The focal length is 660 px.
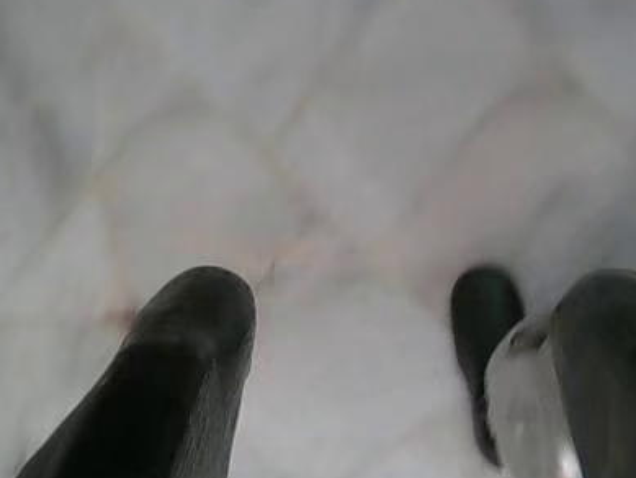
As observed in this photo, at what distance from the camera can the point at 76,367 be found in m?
0.65

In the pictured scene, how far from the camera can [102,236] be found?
0.64 m

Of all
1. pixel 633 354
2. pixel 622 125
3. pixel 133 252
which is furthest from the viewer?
pixel 133 252

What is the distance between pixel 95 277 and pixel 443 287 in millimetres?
337

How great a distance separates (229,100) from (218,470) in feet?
1.84

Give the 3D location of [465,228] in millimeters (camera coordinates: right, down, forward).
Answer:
(135, -10, 596)

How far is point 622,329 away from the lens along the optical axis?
8.2 cm

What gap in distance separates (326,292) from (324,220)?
0.07m

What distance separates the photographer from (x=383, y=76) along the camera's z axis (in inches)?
23.54

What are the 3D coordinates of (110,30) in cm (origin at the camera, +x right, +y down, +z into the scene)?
(-19.2, -19.2, 62.2)

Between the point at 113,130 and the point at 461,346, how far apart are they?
0.38 metres

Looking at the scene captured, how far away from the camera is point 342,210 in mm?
611

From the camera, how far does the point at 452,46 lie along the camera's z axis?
58.8 centimetres

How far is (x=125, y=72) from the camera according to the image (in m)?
0.62

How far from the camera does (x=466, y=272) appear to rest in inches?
23.54

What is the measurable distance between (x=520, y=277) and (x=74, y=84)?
0.46 meters

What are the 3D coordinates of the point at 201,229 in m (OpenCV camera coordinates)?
(-0.110, -0.008, 0.628)

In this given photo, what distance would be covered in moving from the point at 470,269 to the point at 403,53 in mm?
205

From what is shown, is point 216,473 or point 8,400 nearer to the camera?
point 216,473

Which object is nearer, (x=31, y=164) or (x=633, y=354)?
(x=633, y=354)

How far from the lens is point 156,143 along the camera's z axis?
626 millimetres

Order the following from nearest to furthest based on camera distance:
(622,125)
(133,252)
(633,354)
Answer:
(633,354), (622,125), (133,252)
